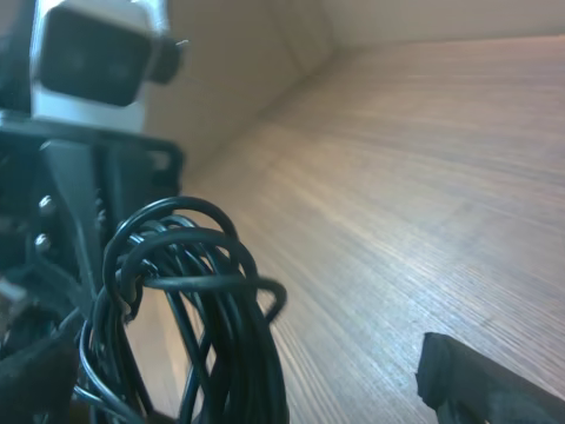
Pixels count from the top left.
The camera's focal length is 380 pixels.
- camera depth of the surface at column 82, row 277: 0.136 metres.
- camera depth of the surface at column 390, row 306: 0.361 metres.
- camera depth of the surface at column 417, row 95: 0.596 metres.
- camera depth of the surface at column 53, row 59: 0.146 metres.
